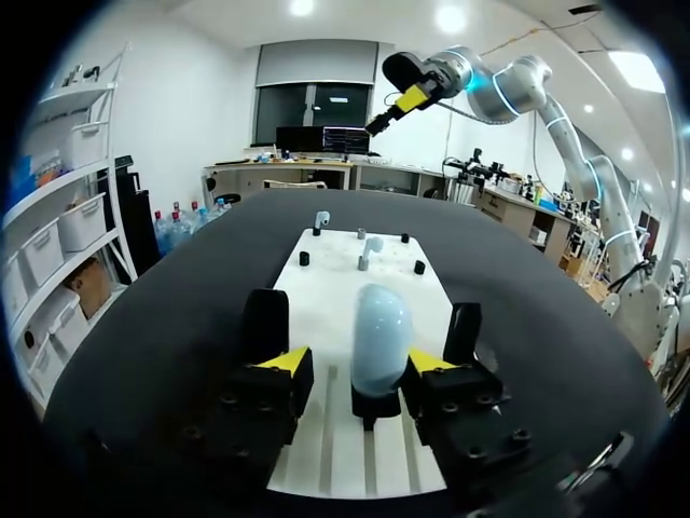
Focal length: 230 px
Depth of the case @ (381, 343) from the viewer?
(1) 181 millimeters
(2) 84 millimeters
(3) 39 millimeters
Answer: (2)
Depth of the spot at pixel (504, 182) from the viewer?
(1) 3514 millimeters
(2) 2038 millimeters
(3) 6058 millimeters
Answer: (2)
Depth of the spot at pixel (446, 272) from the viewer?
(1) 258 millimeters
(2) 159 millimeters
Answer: (1)
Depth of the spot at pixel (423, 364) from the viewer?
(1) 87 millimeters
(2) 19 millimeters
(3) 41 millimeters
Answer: (1)
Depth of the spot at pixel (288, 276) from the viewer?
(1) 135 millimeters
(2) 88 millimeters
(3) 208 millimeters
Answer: (3)
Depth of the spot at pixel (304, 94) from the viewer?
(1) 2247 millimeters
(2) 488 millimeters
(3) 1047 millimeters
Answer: (1)
